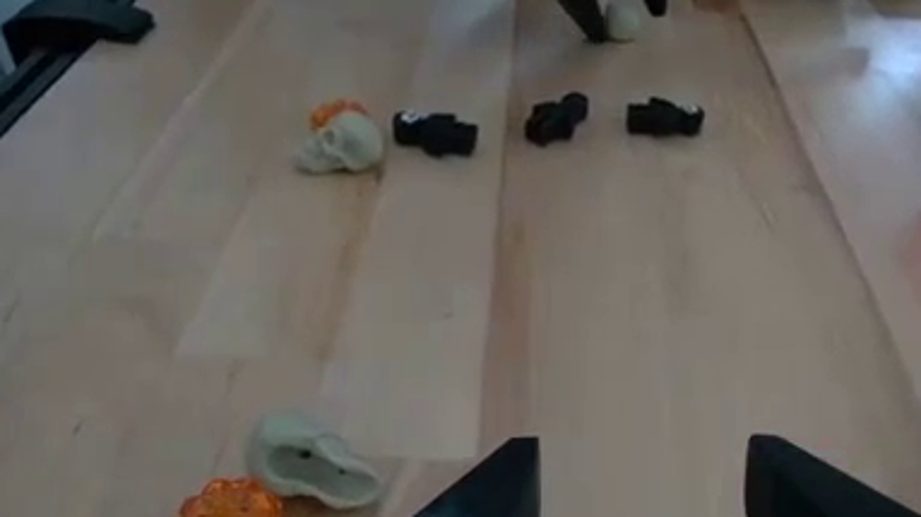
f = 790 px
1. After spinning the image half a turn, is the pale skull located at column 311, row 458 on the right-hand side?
yes
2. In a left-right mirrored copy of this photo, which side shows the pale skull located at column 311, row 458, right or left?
right
